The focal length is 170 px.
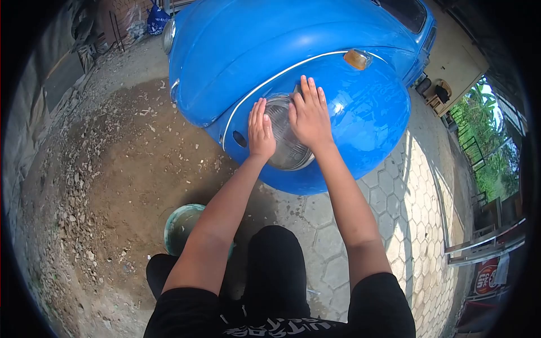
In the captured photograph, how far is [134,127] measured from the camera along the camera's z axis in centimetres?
93.1

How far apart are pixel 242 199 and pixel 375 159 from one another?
1.374ft

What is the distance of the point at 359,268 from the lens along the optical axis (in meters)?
0.28

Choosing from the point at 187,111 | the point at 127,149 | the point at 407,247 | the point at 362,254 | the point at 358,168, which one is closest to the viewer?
the point at 362,254

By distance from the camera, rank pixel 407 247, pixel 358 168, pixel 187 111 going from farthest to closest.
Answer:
pixel 407 247 > pixel 187 111 > pixel 358 168

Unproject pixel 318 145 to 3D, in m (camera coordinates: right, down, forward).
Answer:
(0.111, -0.068, 0.371)

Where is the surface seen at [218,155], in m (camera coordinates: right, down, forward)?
(-0.305, -0.120, 1.005)

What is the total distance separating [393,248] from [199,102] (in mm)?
1533

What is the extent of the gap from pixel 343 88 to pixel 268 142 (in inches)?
10.06

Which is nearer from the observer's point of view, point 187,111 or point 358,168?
point 358,168

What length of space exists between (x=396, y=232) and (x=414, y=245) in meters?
0.34

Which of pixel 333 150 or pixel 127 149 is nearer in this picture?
pixel 333 150

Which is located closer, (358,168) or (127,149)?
(358,168)

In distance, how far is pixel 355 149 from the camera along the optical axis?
43.9 cm

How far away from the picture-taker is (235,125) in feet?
2.01

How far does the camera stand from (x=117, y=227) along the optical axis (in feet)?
2.25

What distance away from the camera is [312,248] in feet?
2.90

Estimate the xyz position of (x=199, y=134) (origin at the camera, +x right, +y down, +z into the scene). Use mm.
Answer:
(-446, -264, 1023)

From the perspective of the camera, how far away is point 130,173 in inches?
32.60

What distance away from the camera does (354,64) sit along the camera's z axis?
1.282 feet

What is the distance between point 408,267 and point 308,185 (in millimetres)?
1325

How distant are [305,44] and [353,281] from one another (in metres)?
0.62

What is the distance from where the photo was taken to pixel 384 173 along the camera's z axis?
3.951 feet
